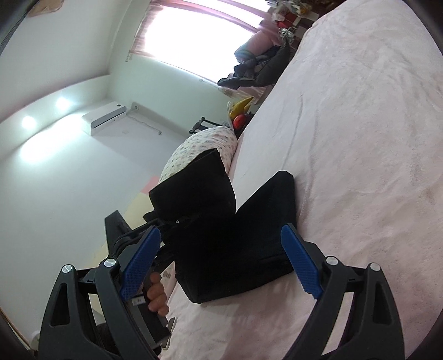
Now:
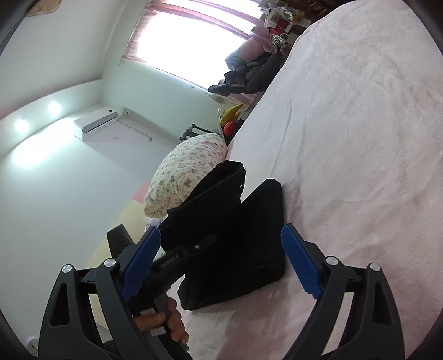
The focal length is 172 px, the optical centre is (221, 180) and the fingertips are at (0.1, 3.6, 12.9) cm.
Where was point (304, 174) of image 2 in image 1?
[317, 167]
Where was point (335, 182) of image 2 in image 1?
[350, 175]
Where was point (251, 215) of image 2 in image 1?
[262, 207]
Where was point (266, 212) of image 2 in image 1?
[280, 204]
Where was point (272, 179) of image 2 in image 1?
[284, 171]
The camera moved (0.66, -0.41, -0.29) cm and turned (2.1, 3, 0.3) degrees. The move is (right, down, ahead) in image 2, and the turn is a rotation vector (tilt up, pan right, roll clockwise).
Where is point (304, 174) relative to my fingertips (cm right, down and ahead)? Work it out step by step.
Same point in image 1: (317, 167)
Lens distortion: too large to triangulate
Estimated depth ≈ 25.9 cm
Right of the camera ≈ 13.7 cm
Down from the camera ≈ -0.9 cm
From the fingertips = (right, down, depth) − fingertips = (13.7, -0.9, 25.9) − (0.1, 3.6, 12.9) = (13.6, -4.5, 13.0) cm
Would closing now pinch that exact spot? no
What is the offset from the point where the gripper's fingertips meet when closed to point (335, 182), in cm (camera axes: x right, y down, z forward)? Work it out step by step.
Same point in image 1: (350, 175)
Lens distortion: too large to triangulate
Estimated depth ≈ 17.9 cm
Right of the camera ≈ 14.3 cm
Down from the camera ≈ 0.3 cm
From the fingertips = (right, down, depth) − fingertips = (14.3, 0.3, 17.9) − (0.1, 3.6, 12.9) = (14.2, -3.3, 5.0) cm
Would closing now pinch that exact spot? no
